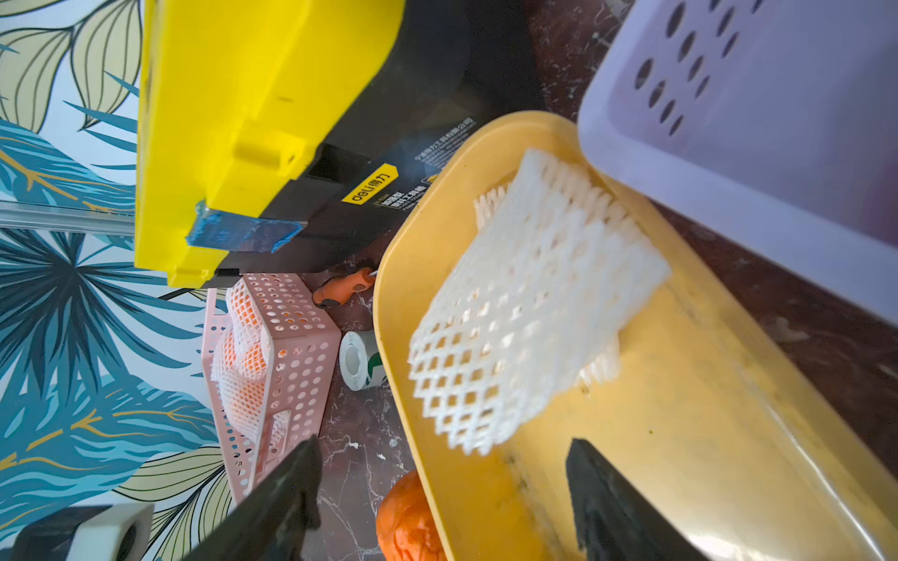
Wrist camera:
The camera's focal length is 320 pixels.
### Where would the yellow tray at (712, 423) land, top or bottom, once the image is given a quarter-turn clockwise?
bottom

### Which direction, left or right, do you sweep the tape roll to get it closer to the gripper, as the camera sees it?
right

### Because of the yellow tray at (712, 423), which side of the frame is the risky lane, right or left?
right

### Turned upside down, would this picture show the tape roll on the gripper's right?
yes

